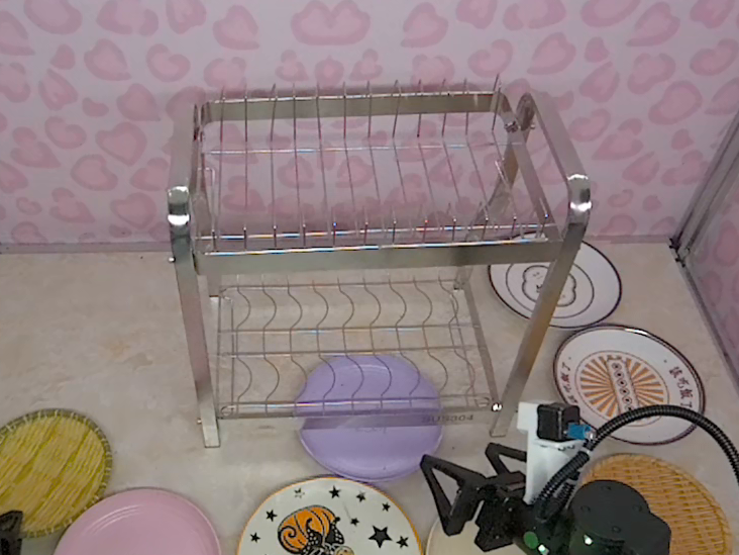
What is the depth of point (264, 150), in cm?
114.1
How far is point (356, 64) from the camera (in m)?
1.022
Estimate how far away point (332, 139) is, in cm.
114.6
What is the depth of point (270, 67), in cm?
102.8
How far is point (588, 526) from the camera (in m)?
0.584
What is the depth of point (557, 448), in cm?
67.1
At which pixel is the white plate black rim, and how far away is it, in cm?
(593, 288), 116.2 cm
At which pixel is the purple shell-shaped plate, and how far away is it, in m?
(365, 414), 1.035 m
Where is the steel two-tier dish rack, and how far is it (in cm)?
(345, 221), 124.3 cm
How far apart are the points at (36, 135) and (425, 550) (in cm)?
78.1
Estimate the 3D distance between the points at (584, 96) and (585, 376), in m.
0.395
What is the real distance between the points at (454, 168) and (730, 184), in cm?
41.7
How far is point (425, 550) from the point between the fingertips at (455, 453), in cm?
16.1
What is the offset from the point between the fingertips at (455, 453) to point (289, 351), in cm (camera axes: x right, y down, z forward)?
-17.2, -9.1, 26.1
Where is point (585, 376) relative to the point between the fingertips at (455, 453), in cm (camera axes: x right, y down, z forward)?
24.5, -5.5, 28.2
